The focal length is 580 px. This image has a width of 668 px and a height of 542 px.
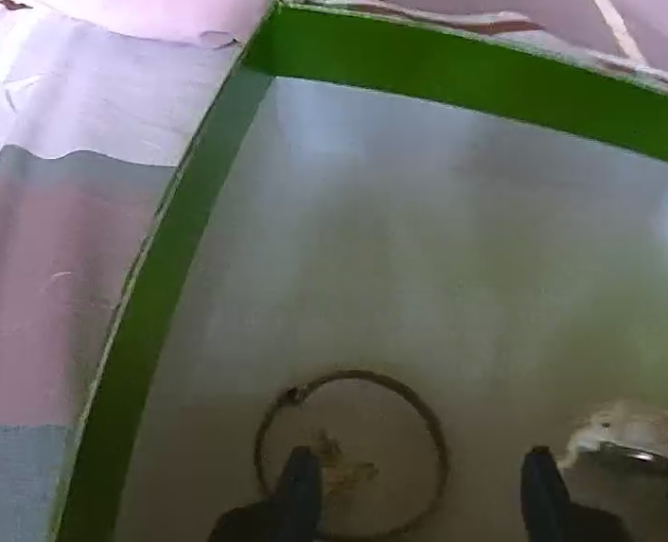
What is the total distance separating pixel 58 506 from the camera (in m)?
0.100

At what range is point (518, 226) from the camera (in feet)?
0.774

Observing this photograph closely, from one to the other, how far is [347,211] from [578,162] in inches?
3.90

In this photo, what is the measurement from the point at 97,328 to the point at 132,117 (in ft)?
0.368

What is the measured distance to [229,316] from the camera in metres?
0.202

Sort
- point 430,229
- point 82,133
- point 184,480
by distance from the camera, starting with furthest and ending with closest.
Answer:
point 82,133, point 430,229, point 184,480

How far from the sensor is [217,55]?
291 mm

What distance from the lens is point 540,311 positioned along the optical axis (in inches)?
8.41

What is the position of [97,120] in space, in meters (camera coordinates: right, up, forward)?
(-0.115, 0.073, 0.259)

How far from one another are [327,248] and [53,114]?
0.161 meters

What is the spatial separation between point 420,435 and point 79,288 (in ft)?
0.447

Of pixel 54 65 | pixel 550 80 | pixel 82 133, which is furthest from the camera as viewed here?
pixel 54 65

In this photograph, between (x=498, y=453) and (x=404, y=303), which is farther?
(x=404, y=303)

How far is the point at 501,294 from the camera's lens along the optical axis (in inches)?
8.53

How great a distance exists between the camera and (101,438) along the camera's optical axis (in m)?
0.119

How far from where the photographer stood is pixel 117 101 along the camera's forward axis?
0.267 metres

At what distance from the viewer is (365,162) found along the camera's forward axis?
24.8cm

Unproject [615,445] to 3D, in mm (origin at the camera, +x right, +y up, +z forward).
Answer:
(82, -51, 152)

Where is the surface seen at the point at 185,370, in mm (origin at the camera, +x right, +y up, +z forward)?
(-48, -31, 181)

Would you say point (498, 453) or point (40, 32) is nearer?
point (498, 453)

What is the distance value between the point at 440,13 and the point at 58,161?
0.237 metres

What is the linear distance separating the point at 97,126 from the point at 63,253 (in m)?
0.074

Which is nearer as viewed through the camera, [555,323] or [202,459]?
[202,459]
